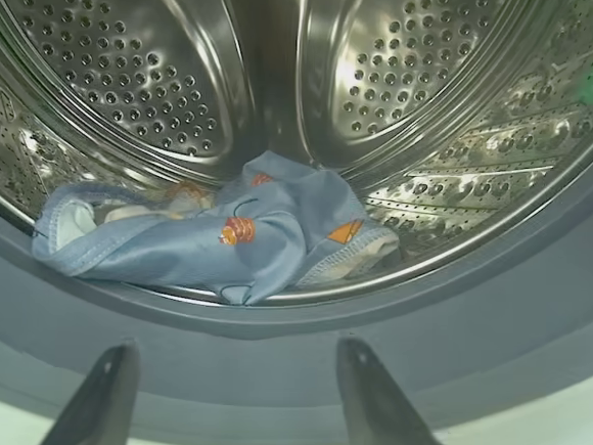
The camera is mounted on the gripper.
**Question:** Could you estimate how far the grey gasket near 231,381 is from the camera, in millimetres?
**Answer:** 188 mm

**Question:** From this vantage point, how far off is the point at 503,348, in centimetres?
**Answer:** 18.2 cm

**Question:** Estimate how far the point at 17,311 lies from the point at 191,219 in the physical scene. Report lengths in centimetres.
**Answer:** 8.3 cm

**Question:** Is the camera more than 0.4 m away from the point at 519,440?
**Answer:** no

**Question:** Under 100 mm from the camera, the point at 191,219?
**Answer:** no

